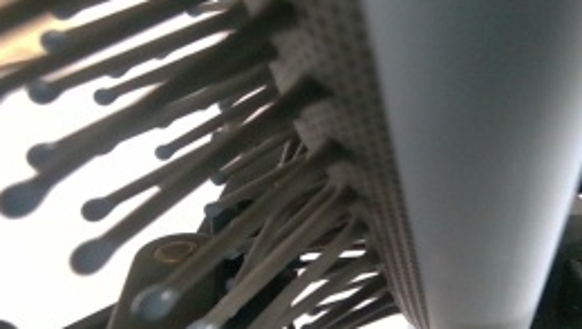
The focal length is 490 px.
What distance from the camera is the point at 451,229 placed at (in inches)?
2.27

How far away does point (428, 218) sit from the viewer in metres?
0.059

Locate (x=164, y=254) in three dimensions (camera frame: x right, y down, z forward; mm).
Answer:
(-20, 15, 80)

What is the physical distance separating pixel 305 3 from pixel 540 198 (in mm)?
34

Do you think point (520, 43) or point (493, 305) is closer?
point (520, 43)

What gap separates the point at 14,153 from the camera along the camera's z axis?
227 mm

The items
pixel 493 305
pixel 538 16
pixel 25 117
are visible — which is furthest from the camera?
pixel 25 117

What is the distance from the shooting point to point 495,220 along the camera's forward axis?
0.054 metres

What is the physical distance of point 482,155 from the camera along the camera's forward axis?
0.049 metres

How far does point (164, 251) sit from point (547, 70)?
2.47 inches

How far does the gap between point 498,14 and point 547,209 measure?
2.7 centimetres

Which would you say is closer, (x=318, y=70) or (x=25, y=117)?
(x=318, y=70)

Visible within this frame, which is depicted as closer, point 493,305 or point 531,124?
point 531,124

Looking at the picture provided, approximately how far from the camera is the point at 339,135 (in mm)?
61

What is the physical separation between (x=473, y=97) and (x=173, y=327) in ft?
0.161

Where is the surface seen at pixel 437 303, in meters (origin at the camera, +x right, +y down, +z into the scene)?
(0.022, 0.021, 0.070)

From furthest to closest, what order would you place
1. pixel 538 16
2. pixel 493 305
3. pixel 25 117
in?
pixel 25 117
pixel 493 305
pixel 538 16

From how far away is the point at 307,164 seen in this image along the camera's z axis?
6.4 centimetres

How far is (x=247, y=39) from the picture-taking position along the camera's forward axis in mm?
56

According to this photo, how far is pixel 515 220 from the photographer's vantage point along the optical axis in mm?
54

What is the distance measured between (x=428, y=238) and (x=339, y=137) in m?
0.017

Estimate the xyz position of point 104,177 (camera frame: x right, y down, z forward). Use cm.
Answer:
(-8.3, 0.7, 23.3)
